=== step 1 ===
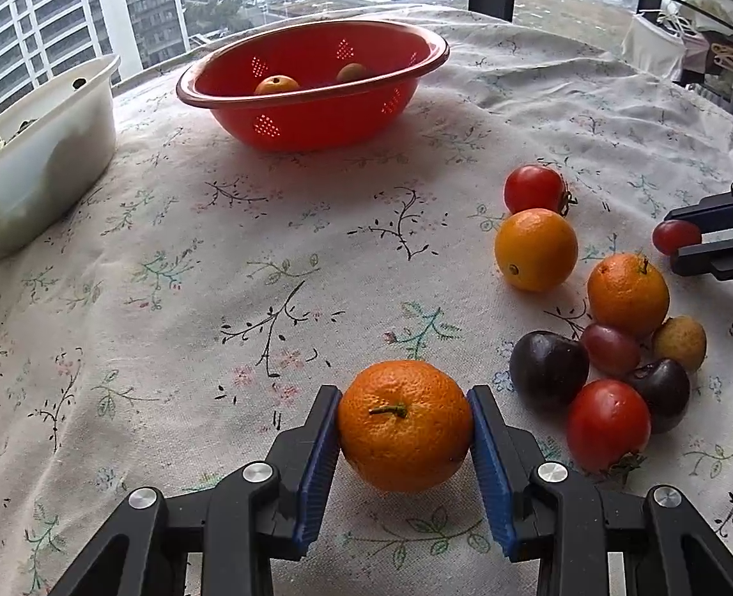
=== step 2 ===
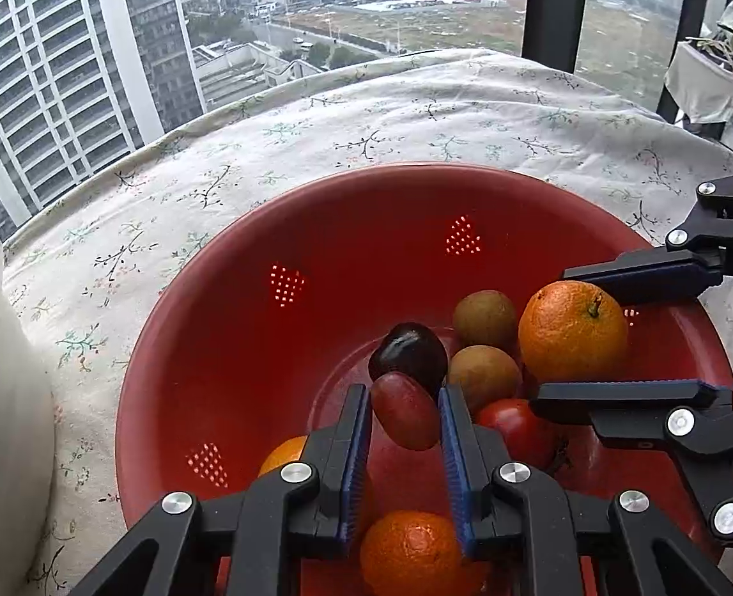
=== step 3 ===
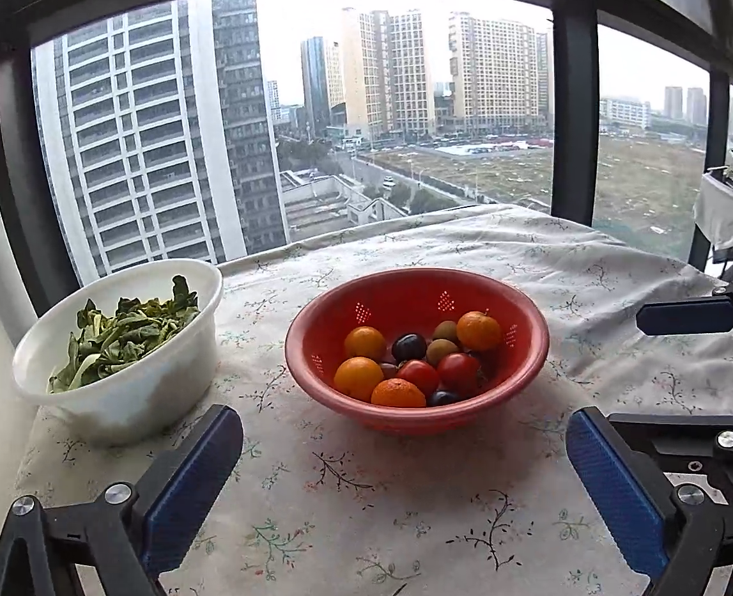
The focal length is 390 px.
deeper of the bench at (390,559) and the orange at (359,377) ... the orange
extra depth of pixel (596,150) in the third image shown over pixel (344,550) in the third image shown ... 667 mm
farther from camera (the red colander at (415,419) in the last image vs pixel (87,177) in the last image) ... pixel (87,177) in the last image
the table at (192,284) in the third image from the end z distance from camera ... 210 mm
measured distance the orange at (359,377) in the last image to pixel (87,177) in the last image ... 553 mm
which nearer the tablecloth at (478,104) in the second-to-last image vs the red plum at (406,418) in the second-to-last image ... the red plum
